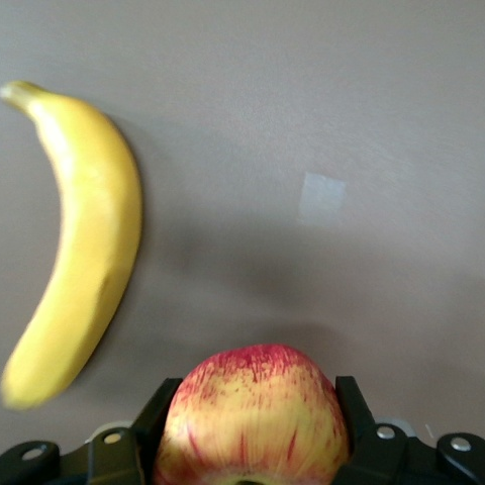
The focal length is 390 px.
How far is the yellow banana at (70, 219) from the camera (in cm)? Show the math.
Real size ≈ 16.7 cm
Endpoints: (70, 97), (72, 382)
Size in the image = sqrt((72 - 70)^2 + (382 - 97)^2) = 285 px
Distance from the camera = focal length * real size / size in the image = 390 * 16.7 / 285 = 22.9 cm
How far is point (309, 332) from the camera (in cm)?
24.7
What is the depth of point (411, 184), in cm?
23.4
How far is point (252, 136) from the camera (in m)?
0.23
